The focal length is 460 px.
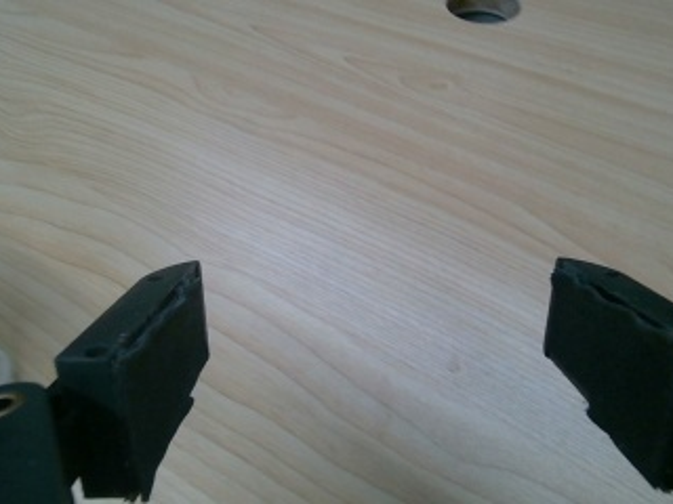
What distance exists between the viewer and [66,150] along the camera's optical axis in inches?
9.57

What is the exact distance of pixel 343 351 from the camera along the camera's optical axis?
0.17 meters

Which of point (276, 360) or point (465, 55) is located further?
point (465, 55)

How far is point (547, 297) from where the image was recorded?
0.599ft

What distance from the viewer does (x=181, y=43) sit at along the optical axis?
0.978 feet

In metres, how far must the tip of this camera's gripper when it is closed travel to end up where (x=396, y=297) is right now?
0.07

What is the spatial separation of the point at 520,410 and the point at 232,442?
10.0cm

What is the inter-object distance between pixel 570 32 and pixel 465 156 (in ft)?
0.45

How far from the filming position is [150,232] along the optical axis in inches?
8.24

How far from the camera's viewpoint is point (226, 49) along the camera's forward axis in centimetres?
29.1

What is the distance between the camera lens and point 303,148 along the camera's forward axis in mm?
236

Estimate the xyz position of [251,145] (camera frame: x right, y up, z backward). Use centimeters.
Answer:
(-4.5, 5.6, -23.9)

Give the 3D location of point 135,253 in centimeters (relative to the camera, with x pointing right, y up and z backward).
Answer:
(-8.9, -0.1, -20.3)

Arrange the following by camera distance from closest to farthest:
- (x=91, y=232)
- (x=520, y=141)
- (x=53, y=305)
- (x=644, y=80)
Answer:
(x=53, y=305), (x=91, y=232), (x=520, y=141), (x=644, y=80)

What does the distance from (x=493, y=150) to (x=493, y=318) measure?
9.5 cm

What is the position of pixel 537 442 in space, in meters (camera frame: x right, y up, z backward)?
(0.067, -0.064, -0.152)

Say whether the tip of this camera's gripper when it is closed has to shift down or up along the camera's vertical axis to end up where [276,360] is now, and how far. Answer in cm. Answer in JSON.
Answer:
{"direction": "down", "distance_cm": 3.2}

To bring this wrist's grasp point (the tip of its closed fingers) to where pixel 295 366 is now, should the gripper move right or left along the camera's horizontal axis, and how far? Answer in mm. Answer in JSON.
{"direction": "left", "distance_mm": 24}

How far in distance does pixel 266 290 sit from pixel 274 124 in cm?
10.3

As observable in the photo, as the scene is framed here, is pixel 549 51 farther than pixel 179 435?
Yes

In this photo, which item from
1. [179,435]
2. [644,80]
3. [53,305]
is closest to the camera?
[179,435]

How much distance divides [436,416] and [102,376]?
0.12m

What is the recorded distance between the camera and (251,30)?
0.991ft

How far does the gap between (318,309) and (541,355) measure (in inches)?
3.39

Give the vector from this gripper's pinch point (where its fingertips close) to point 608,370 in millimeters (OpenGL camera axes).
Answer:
(39, -13, 32)

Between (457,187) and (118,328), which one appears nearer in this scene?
(118,328)

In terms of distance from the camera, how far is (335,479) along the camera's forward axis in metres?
0.15
